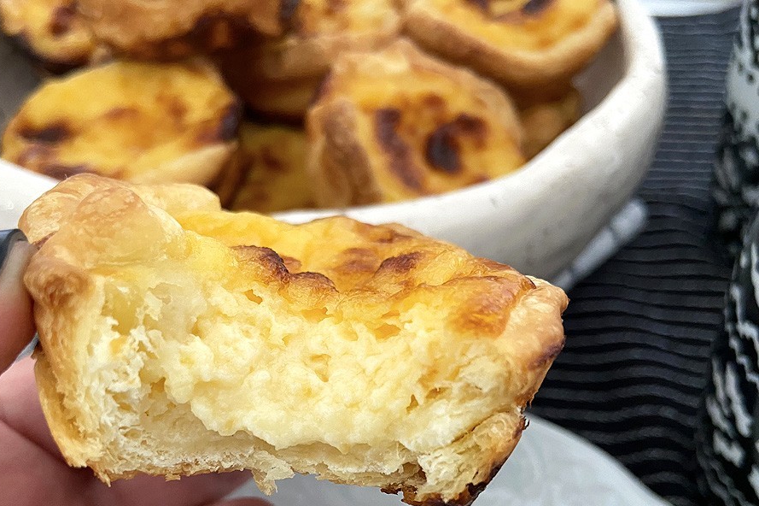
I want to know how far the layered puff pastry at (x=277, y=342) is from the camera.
~19.6 cm
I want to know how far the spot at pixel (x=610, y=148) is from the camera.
~27.5 cm
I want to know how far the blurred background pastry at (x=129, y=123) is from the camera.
~29.7 cm
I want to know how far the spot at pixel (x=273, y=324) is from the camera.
~19.6 cm
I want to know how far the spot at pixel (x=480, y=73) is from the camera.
~30.7 cm
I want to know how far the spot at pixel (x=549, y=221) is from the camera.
~27.2 cm
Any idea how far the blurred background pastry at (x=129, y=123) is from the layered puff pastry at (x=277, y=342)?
~12.1 cm
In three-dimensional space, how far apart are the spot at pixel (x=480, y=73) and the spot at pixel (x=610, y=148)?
~4.8 cm
